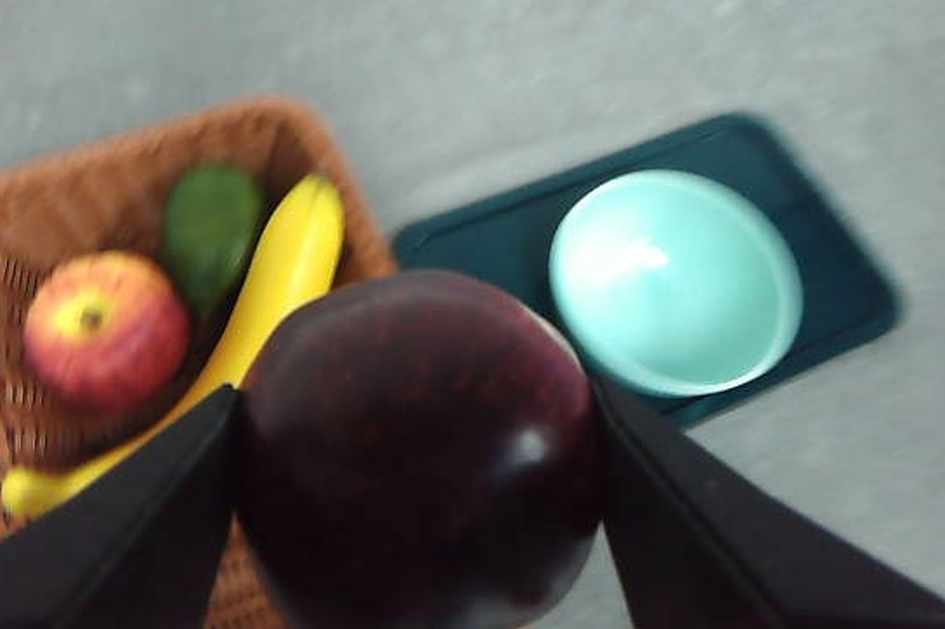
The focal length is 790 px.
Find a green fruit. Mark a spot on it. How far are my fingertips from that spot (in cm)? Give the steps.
Where the fingertips would meet: at (425, 403), depth ≈ 12.3 cm
Green fruit: at (210, 233), depth ≈ 38.6 cm
Ahead = object depth - fingertip depth = 38.6 - 12.3 = 26.3 cm
Right of the fingertips ≈ -10.3 cm
Down from the fingertips ≈ -2.0 cm
Straight-line distance = √(ahead² + right² + down²) = √(26.3² + (-10.3)² + (-2.0)²) = 28.3 cm
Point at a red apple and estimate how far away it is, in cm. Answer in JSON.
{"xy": [104, 326], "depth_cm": 34.8}
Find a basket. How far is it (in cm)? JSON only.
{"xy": [9, 215], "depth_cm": 39.7}
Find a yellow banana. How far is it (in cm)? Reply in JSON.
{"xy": [276, 274], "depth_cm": 37.6}
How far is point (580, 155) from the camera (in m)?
0.504
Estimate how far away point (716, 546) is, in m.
0.078
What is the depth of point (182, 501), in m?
0.094
